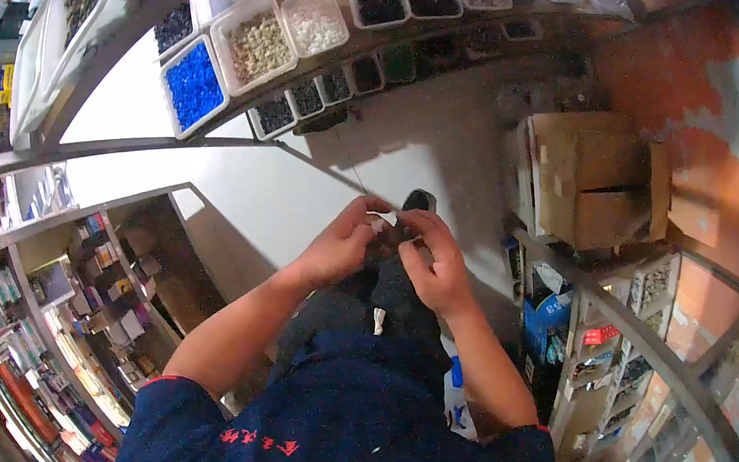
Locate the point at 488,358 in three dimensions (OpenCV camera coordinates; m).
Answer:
(0.171, 0.179, 0.362)

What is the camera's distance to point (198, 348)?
0.298 m

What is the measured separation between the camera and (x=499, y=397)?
1.086 ft

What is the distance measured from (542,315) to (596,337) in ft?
1.351

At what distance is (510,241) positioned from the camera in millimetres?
1190

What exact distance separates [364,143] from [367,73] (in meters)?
0.380

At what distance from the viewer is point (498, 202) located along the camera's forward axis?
116.3 centimetres

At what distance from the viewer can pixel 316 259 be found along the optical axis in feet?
1.165

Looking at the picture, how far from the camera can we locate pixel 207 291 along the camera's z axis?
1.317m

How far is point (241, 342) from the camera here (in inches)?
12.50

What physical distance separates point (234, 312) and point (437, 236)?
0.920ft

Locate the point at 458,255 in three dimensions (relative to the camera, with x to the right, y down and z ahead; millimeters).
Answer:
(117, 31, 371)

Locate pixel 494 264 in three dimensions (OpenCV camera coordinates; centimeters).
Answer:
(61.6, 16.2, 133.9)

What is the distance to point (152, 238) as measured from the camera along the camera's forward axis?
4.088 ft

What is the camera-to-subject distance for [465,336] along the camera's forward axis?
36.7 centimetres
